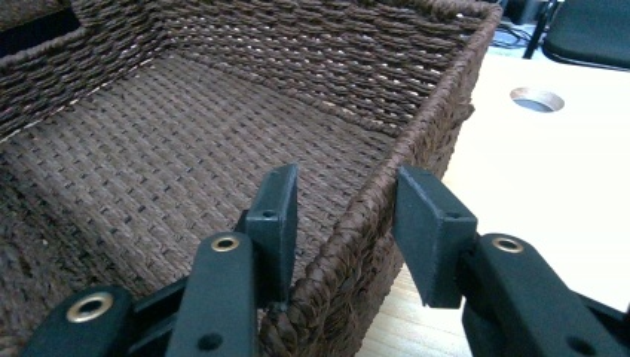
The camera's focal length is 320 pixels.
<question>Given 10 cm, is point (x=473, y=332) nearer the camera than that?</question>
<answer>Yes.</answer>
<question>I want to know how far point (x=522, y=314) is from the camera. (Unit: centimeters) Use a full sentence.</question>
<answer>In this image, the depth of point (x=522, y=314) is roughly 5.3 cm.</answer>
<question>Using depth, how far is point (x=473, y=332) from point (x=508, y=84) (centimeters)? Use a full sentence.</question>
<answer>The distance from point (x=473, y=332) to point (x=508, y=84) is 35.4 cm.</answer>
